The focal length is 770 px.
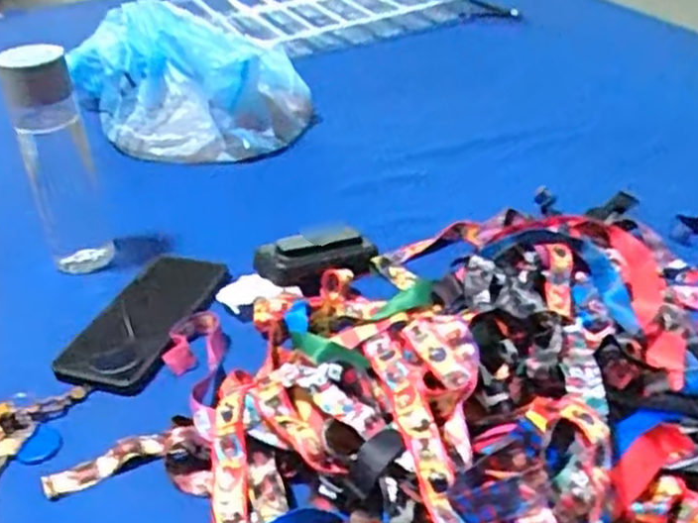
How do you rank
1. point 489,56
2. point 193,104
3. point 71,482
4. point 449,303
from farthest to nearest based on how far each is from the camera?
point 489,56, point 193,104, point 449,303, point 71,482

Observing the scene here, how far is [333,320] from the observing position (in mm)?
606

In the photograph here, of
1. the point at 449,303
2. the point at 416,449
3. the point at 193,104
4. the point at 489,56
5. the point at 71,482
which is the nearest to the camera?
the point at 416,449

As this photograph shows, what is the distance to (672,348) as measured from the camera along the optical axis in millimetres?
548

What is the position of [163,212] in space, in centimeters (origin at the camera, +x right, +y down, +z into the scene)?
(-23.7, -6.3, 97.2)

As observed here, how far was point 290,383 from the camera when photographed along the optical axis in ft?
1.616

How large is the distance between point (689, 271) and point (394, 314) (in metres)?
0.260

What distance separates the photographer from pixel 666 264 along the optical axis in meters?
0.678

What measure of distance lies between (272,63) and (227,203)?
7.29 inches

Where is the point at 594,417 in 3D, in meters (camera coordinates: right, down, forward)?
(0.134, 0.086, 0.427)

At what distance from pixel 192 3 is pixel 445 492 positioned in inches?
44.98

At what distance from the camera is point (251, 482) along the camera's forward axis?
0.465 m

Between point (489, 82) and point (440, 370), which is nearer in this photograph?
point (440, 370)

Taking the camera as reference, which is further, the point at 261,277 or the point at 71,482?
the point at 261,277

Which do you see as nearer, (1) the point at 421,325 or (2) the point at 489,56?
(1) the point at 421,325

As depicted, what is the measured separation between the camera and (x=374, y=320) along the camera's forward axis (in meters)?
0.604

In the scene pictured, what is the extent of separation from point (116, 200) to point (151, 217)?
0.183 feet

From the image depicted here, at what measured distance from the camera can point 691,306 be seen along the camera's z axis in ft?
2.031

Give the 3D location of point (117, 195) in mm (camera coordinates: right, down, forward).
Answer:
(-299, -85, 980)

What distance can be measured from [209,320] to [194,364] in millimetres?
48

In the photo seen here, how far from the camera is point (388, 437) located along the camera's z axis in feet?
1.463

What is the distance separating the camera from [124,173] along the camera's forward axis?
0.948 meters

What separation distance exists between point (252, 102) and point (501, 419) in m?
0.533
